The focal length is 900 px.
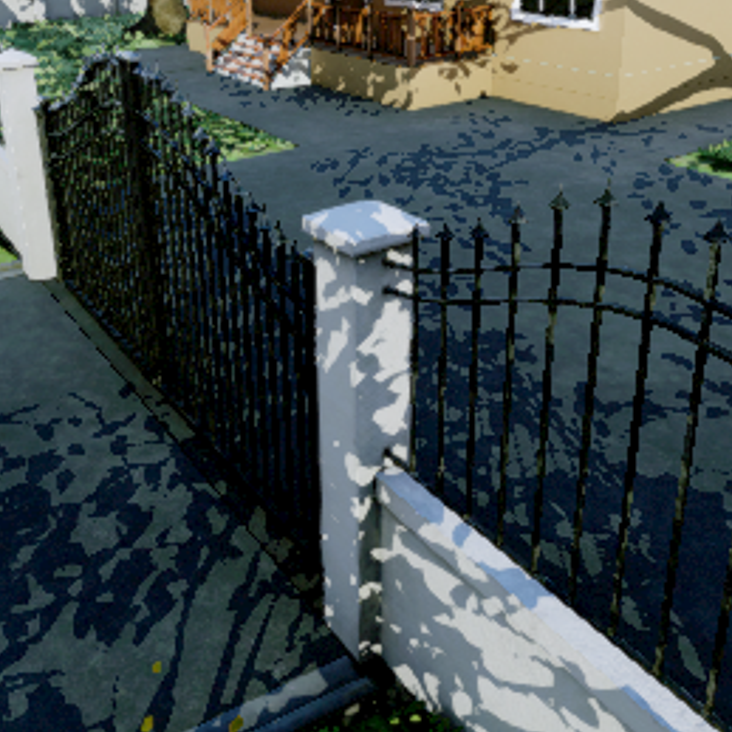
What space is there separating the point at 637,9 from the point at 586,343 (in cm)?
872

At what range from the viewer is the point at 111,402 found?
7523 millimetres

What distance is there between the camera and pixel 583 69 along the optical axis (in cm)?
1580

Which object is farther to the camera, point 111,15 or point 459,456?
point 111,15

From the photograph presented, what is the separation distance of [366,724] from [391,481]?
1.29m

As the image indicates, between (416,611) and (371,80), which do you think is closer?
(416,611)

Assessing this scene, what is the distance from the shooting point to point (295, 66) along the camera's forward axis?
18894mm

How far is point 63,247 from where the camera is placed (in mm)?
9407

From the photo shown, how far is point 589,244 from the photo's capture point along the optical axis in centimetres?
1080

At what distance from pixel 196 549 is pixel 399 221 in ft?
9.42

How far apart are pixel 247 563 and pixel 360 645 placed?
1.00 m

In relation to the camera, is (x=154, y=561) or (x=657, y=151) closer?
(x=154, y=561)

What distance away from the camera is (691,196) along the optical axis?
12.3 meters

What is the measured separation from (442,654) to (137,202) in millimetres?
4097

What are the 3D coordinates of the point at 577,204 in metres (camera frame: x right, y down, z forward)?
(2.65, -2.14, 12.01)

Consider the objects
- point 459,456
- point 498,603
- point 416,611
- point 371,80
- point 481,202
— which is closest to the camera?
point 498,603

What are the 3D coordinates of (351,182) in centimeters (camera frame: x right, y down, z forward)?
(-24, -270, 1296)

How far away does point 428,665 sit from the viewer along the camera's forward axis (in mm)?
4935

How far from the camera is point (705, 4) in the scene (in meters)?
15.8

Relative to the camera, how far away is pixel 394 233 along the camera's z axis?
164 inches

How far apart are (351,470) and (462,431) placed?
2.73m

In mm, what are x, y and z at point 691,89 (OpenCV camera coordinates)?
(5618, -4968, 16415)

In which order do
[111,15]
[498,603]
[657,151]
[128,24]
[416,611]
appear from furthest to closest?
[111,15]
[128,24]
[657,151]
[416,611]
[498,603]
